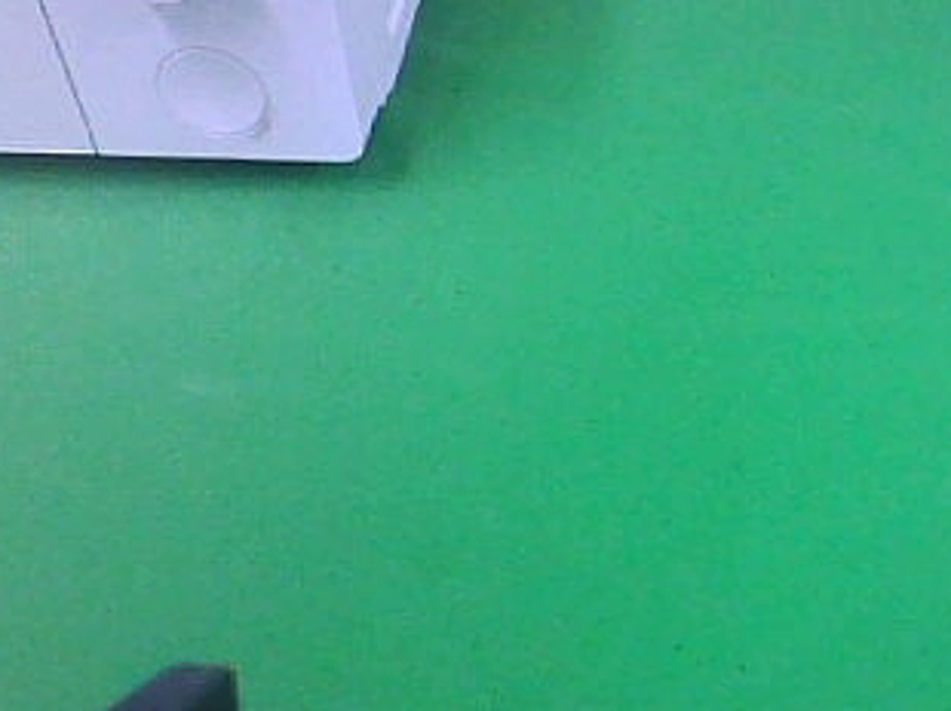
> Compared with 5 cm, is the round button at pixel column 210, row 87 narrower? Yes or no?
yes
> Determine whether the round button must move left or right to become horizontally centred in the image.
right
